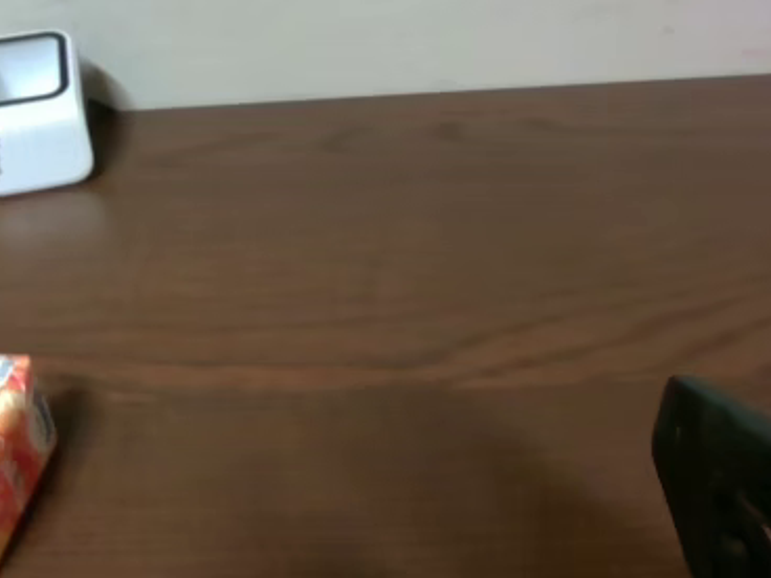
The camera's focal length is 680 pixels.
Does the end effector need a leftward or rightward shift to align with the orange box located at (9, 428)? It's left for the orange box located at (9, 428).
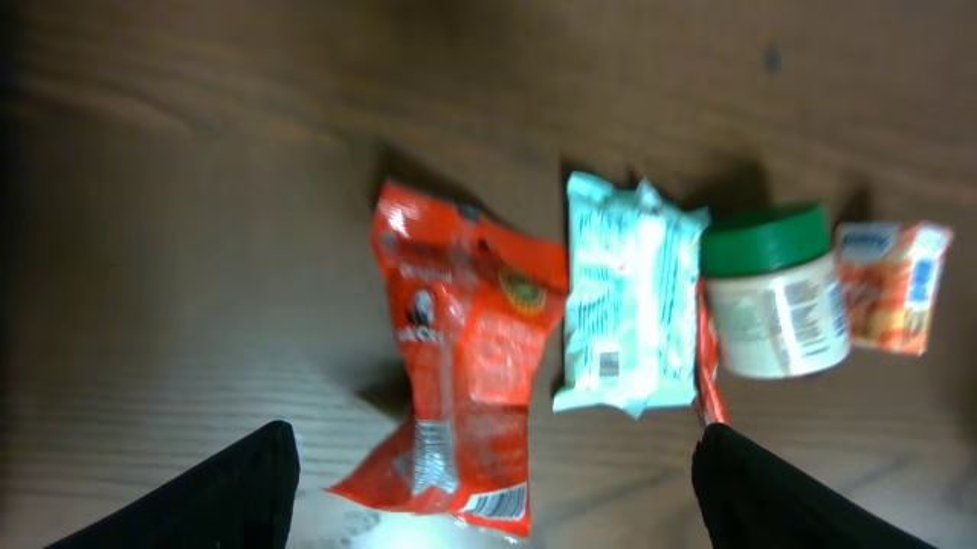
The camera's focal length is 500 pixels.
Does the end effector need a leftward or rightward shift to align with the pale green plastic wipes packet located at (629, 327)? It's right for the pale green plastic wipes packet located at (629, 327).
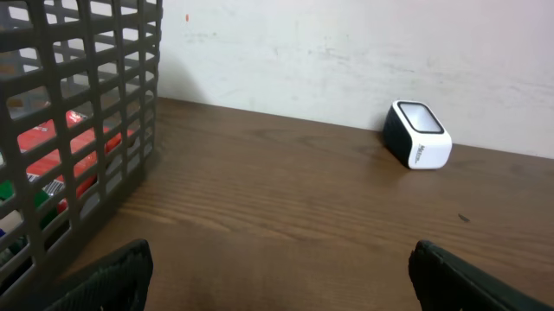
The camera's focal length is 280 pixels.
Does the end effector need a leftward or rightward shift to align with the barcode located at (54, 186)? It's left for the barcode located at (54, 186).
